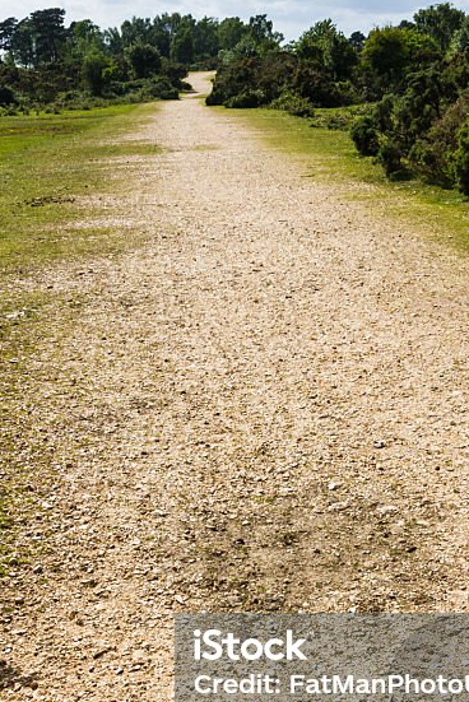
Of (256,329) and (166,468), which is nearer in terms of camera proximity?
(166,468)

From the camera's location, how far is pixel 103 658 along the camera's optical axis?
536cm

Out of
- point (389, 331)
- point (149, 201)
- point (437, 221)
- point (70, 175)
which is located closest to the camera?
point (389, 331)

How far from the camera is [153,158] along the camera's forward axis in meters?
30.5

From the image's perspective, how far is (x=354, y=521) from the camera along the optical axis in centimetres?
669

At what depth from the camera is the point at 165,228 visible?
18.3 m

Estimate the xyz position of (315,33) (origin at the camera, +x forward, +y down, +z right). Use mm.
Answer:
(75202, -26145, 6779)

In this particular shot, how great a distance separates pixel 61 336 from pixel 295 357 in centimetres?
325

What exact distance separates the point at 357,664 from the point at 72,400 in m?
5.14

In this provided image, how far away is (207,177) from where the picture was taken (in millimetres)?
25002

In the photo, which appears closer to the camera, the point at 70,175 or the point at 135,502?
the point at 135,502

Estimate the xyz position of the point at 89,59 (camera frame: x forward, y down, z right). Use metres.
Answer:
(78.83, -25.03, -12.45)

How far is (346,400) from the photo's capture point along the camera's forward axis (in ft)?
29.5

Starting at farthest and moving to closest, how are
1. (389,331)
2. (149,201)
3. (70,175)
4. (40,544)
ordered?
(70,175), (149,201), (389,331), (40,544)

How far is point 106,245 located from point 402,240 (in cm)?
555

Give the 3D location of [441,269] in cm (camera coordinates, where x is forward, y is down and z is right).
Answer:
(1373, -127, 325)

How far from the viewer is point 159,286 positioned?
45.5ft

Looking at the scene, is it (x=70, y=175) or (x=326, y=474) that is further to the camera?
(x=70, y=175)

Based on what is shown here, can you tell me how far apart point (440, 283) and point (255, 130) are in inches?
1069

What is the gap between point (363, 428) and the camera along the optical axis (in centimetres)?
829

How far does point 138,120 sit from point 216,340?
134 ft

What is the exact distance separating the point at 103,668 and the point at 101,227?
14275mm

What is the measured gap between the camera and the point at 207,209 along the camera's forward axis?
20101mm
